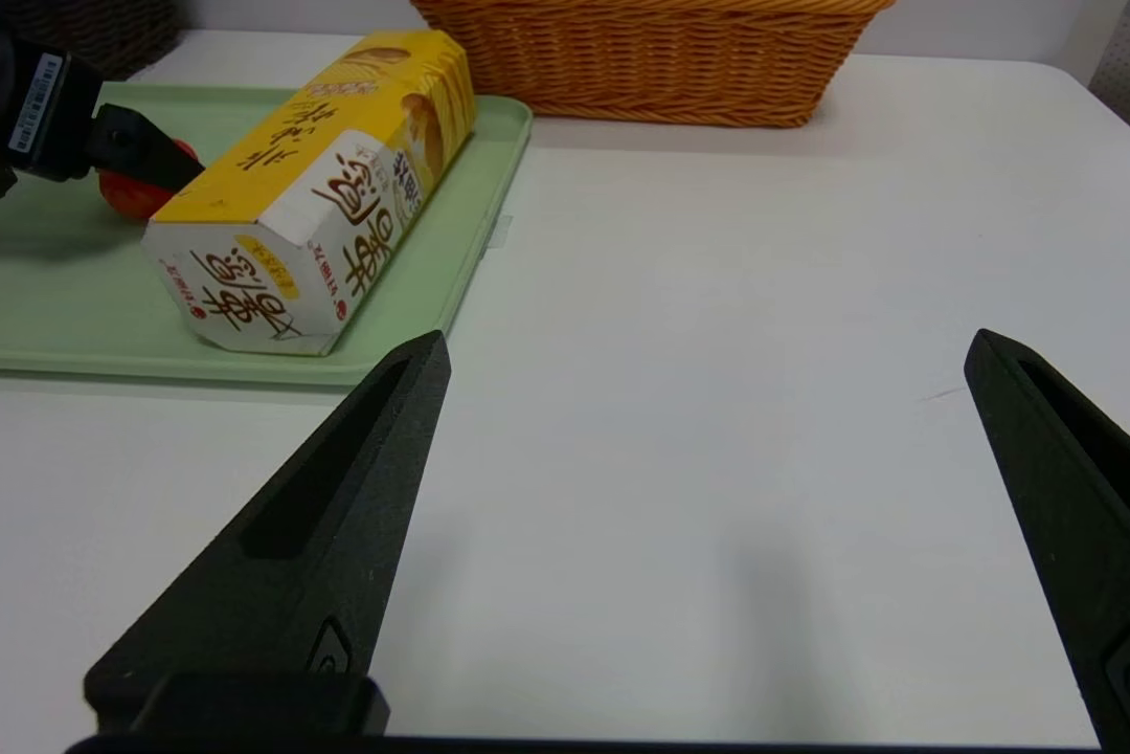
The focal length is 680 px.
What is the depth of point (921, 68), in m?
0.542
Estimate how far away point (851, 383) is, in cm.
27.0
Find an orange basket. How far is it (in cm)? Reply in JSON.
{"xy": [667, 61], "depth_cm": 40.7}
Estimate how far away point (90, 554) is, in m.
0.206
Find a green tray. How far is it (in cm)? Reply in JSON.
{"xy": [76, 315], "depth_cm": 28.7}
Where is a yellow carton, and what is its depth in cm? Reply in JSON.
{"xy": [271, 242], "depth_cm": 23.1}
